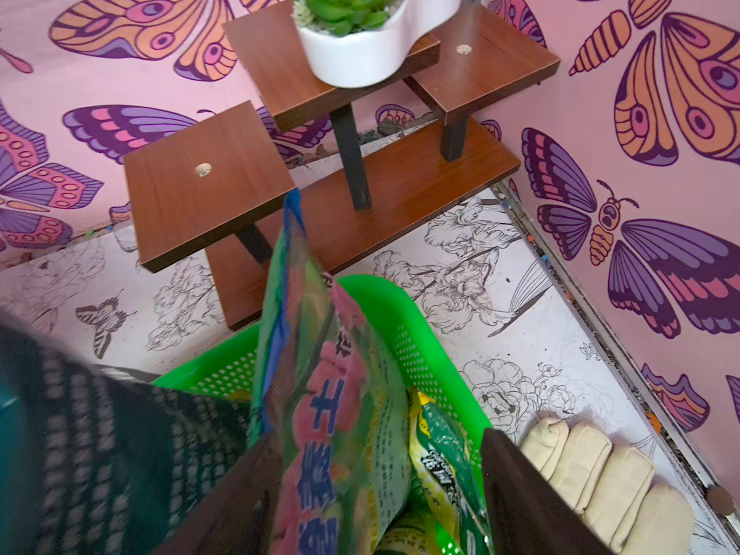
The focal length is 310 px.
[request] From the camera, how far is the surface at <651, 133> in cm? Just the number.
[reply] 27.0
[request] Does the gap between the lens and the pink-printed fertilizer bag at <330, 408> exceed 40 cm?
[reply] no
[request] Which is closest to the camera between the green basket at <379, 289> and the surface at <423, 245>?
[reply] green basket at <379, 289>
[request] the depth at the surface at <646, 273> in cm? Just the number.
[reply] 32.0
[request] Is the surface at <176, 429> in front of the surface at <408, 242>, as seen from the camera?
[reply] yes
